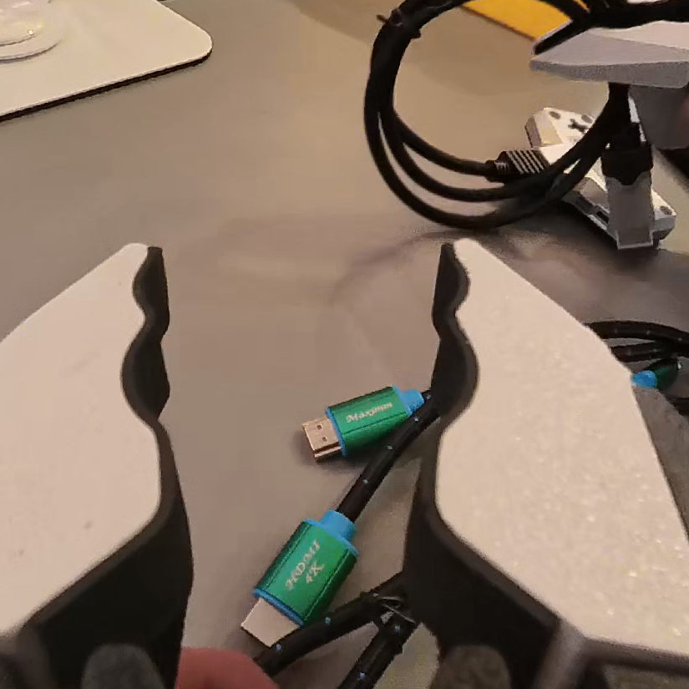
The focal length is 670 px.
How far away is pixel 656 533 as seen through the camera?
7.4 centimetres

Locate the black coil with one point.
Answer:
(402, 108)

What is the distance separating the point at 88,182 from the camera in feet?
0.997

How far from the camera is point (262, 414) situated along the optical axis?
241 mm

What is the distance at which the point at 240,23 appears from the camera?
44.1 cm

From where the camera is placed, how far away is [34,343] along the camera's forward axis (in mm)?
95

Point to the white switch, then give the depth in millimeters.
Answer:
(591, 199), 344 millimeters

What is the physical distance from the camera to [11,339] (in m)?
0.095

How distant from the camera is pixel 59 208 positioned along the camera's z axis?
289 millimetres

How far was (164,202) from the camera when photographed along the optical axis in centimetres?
30.5
